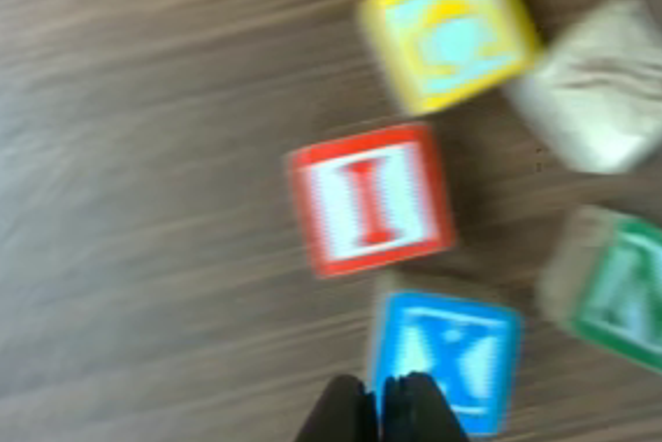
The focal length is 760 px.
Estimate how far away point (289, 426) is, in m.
0.200
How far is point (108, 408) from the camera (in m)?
0.199
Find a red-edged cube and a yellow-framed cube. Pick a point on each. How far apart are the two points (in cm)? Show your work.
Red-edged cube: at (368, 177), depth: about 17.0 cm
Yellow-framed cube: at (449, 31), depth: about 17.1 cm
Difference in the image plane: about 3.8 cm
Depth difference = 17.1 - 17.0 = 0.1 cm
Straight-line distance = sqrt(difference in the image plane^2 + depth difference^2) = sqrt(3.8^2 + 0.1^2) = 3.8 cm
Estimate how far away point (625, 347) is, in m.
0.173
